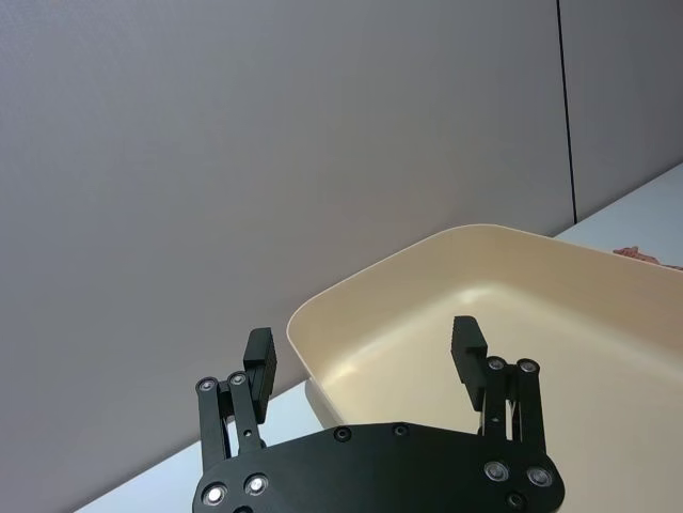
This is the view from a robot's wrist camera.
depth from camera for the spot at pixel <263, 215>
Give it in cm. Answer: 36.4cm.
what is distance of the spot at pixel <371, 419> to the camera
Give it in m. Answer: 0.343m.
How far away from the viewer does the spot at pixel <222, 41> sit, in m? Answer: 0.315m.
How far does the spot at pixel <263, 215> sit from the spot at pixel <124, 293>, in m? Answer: 0.126m.
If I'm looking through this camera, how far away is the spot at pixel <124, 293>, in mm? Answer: 328mm.
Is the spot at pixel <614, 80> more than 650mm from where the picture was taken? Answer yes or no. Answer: No.
